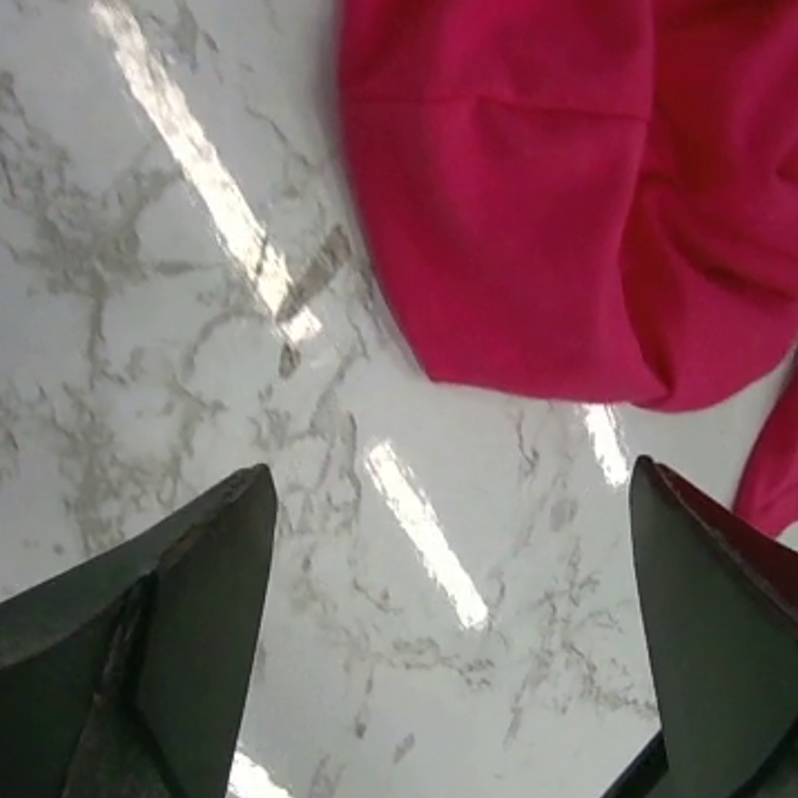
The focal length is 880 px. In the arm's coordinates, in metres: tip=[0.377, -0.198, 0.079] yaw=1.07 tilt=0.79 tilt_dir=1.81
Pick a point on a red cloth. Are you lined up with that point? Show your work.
Red cloth: pixel (678, 92)
Where the gripper would land if lowered straight down: (265, 363)
Offset right in the picture ~ 0.114 m
Offset up in the picture ~ 0.057 m
Picture right, in the arm's axes = (cos(yaw), sin(yaw)) = (cos(1.07), sin(1.07)) = (0.480, 0.877)
Picture up, in the arm's axes = (-sin(yaw), cos(yaw)) = (-0.877, 0.480)
Move = offset right * picture right + offset up * picture up = 0.114 * (0.480, 0.877) + 0.057 * (-0.877, 0.480) = (0.005, 0.127) m
New position = tip + move = (0.377, -0.198) + (0.005, 0.127) = (0.382, -0.071) m
Distance to move = sqrt(0.005**2 + 0.127**2) = 0.127 m
Lined up (within 0.02 m)? 0.127 >= 0.02, so no
